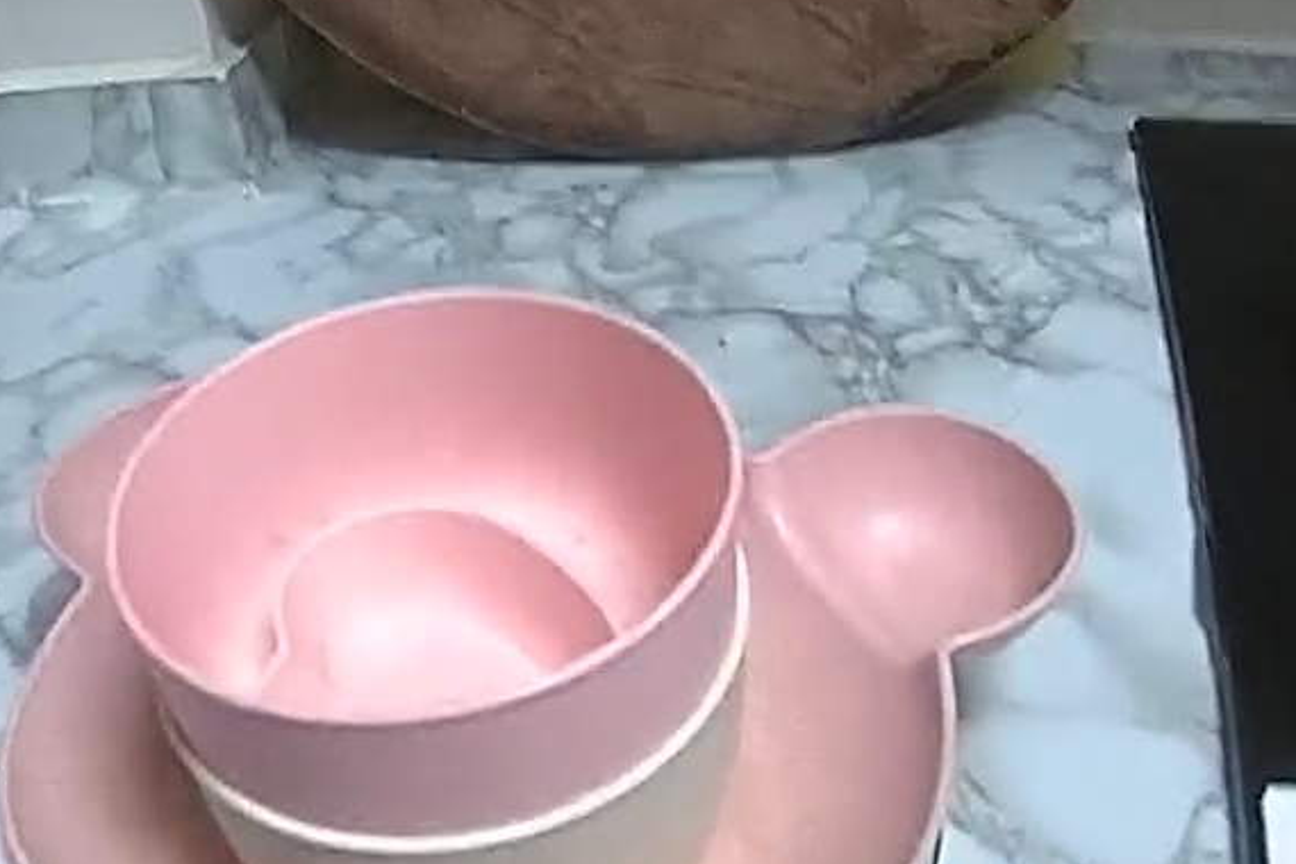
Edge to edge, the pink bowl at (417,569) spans 109 mm.
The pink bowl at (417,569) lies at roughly 333 mm from the camera.
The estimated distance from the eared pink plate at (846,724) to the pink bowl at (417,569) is 94 mm.
